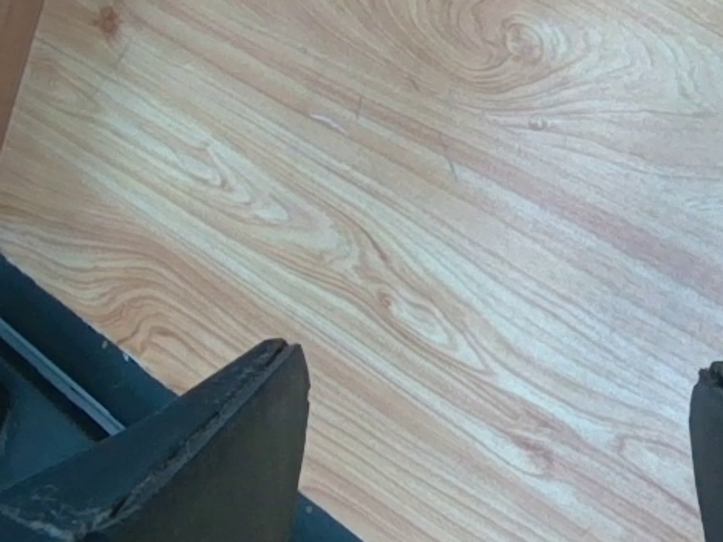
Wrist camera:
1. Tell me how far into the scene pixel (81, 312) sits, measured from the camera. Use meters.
I'd estimate 0.429 meters.
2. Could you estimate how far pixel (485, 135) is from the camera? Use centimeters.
It's 30.1 centimeters away.
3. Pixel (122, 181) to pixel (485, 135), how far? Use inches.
My estimate is 6.8 inches.
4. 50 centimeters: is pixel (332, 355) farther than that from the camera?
no
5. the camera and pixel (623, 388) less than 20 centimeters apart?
no
